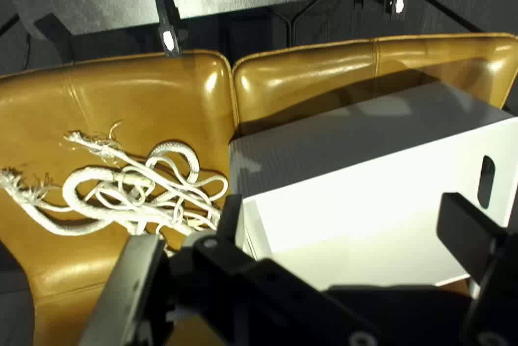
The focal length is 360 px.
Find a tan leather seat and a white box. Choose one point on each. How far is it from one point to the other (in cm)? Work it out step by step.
Tan leather seat: pixel (177, 98), depth ≈ 52.4 cm
White box: pixel (369, 179), depth ≈ 62.7 cm
Gap across the image ≈ 32.8 cm
Depth gap = 62.7 - 52.4 = 10.3 cm
Total distance = √(gap across the image² + depth gap²) = √(32.8² + 10.3²) = 34.4 cm
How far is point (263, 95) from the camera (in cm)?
54.1
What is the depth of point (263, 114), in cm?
55.8
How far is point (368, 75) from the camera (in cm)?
56.7
